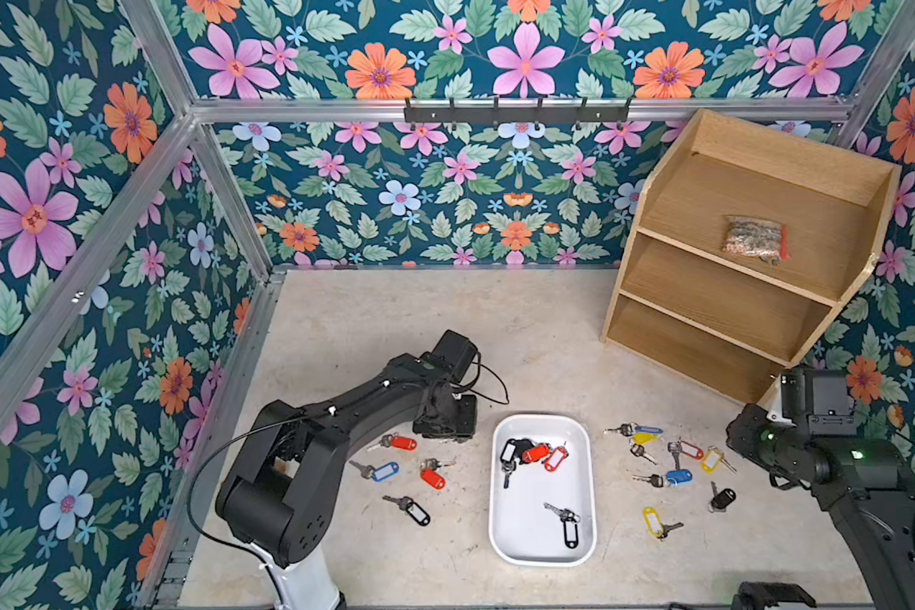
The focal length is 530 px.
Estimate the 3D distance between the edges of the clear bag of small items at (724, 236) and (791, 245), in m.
0.097
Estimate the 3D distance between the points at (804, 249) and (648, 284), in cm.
25.5
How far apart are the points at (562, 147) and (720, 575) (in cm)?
79.3
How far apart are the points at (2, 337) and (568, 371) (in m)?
0.854
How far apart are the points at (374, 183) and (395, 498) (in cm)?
62.3
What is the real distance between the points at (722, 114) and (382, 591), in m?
0.976
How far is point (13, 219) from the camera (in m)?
0.633
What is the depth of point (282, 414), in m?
0.505
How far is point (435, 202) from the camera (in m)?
1.136
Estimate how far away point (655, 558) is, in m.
0.830
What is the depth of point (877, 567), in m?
0.469
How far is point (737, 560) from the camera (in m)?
0.832
